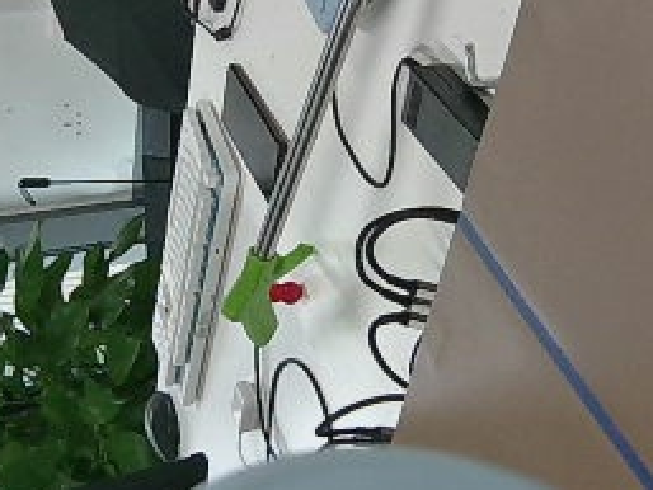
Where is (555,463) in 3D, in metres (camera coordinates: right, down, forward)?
(0.122, 0.117, 0.645)

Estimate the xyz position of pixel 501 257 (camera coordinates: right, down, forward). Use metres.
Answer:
(0.097, 0.007, 0.663)

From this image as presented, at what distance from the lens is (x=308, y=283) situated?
1142 millimetres

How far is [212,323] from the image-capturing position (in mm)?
1455

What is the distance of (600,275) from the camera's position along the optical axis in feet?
1.906

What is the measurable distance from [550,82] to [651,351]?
140 mm

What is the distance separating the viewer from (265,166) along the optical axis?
1.163 m

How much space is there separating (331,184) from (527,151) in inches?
17.32

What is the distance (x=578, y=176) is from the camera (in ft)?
1.920

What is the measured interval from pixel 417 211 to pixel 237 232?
55.7cm

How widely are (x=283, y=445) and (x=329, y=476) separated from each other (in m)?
1.150

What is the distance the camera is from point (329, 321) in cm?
110.9

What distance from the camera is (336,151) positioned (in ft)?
3.373

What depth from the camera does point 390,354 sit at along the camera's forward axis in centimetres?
93.7

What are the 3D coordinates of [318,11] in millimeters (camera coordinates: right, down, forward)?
(-6, -189, 951)

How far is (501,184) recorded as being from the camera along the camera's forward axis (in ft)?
2.133
